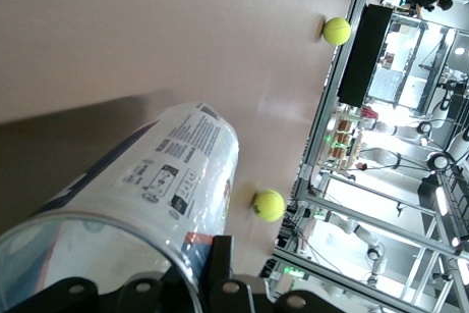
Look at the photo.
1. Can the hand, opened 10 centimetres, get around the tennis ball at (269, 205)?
yes
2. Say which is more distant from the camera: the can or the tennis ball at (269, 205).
tennis ball
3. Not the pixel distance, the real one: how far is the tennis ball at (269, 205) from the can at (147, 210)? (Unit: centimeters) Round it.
71
